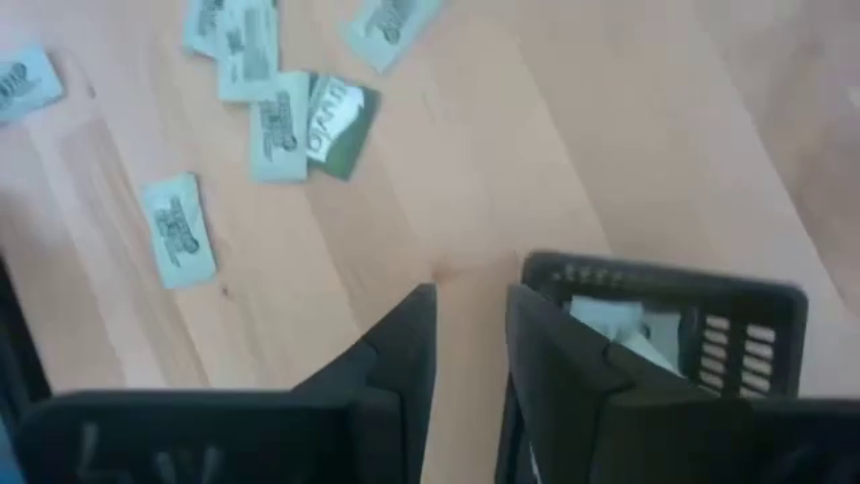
<question>how far to strafe and how far to raise or lower to aim at the black slotted bin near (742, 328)
Use centimetres.</question>
<answer>right by 13.2 cm and down by 5.0 cm</answer>
<question>how far forward must the claw go to be level with the black slotted bin
Use centimetres.</question>
<answer>7.6 cm</answer>
